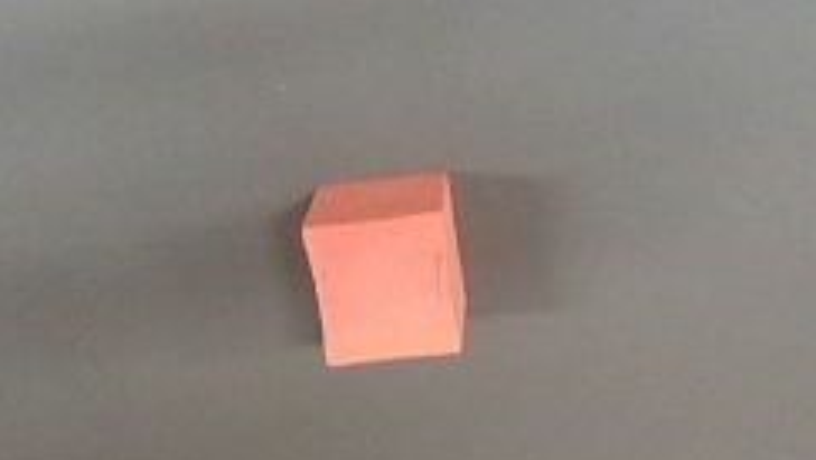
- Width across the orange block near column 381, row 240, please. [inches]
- I'd put it at 2.4 inches.
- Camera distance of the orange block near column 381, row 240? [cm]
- 54.1 centimetres, roughly.
